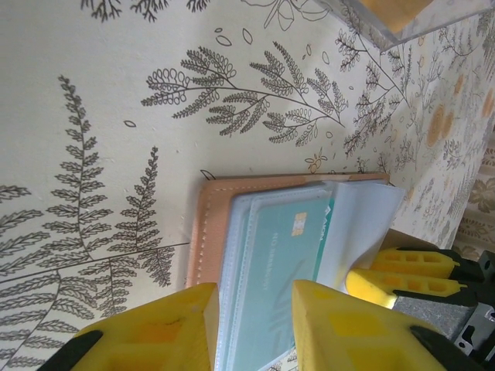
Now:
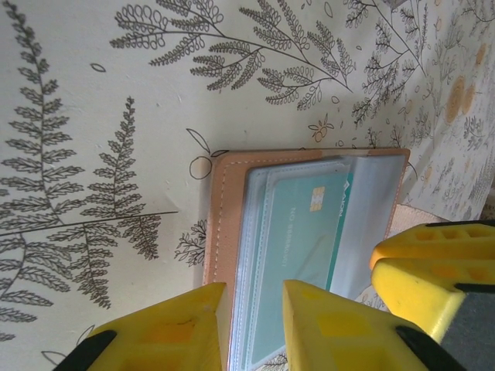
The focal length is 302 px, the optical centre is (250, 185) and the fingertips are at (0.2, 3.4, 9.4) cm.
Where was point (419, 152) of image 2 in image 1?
[403, 175]
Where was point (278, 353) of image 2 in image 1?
[269, 366]
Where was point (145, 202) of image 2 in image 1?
[162, 236]
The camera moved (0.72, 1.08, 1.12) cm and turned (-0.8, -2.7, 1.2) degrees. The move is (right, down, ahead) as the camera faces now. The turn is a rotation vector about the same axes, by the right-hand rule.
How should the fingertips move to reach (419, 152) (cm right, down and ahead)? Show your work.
Match in image 1: (403, 175)
Lens distortion: small
With the camera's turn undone = (403, 175) rotated by (0.8, 2.7, -1.2) degrees = (421, 167)
Parallax in y = 167 - 152 = 15 px
Pixels from centre = 167 - 185 = -18 px
Depth = (focal length * move down - pixels from centre * move ahead) / parallax = (302 * 1.08 - (-18) * 1.12) / 15 = (326.16 - (-20.16)) / 15 = 346.32 / 15 = 23.1 cm
Right of the camera ≈ 13.1 cm
Down from the camera ≈ -2.6 cm
Offset = (right, down, depth) - fingertips = (13.1, -2.6, 23.1) - (0.2, 3.4, 9.4) = (12.9, -6.0, 13.7) cm
Between the fingers? no
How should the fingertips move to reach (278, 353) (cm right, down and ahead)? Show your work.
Match in image 1: (269, 366)
Lens distortion: small
With the camera's turn undone = (269, 366) rotated by (0.8, 2.7, -1.2) degrees = (287, 361)
Parallax in x = 287 - 278 = 9 px, too small to triangulate
Depth ≈ 15.4 cm
Right of the camera = (x - centre x) * depth / focal length = (278 - 250) * 15.4 / 302 = 1.4 cm
Down from the camera = (y - centre y) * depth / focal length = (353 - 185) * 15.4 / 302 = 8.6 cm
Offset = (right, down, depth) - fingertips = (1.4, 8.6, 15.4) - (0.2, 3.4, 9.4) = (1.2, 5.2, 6.0) cm
Between the fingers? no
